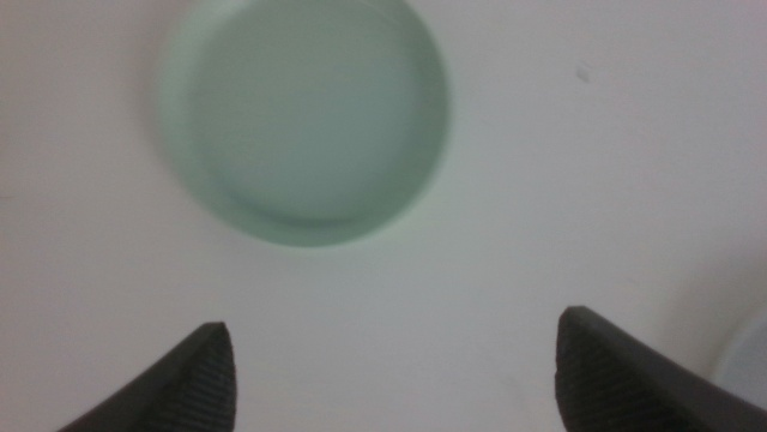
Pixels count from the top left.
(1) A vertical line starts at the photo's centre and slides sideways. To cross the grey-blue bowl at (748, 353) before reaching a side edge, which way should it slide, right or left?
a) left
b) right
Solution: b
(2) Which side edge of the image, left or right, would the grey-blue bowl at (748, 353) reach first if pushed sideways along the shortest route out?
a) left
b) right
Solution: b
